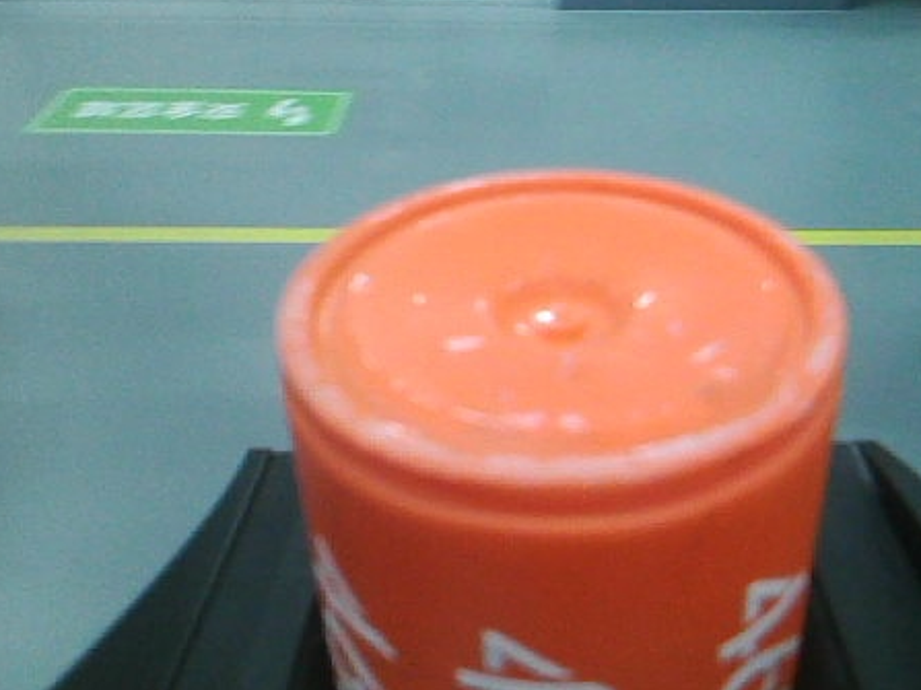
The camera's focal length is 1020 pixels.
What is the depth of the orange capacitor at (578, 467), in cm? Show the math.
True span ≈ 4.2 cm
Endpoints: (297, 467), (827, 467)
Span in pixels = 827 - 297 = 530 px
Depth = focal length × true span / span in pixels = 1020 × 4.2 / 530 = 8.1 cm
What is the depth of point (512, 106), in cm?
276.7
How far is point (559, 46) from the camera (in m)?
3.169
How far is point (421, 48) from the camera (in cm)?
314.5
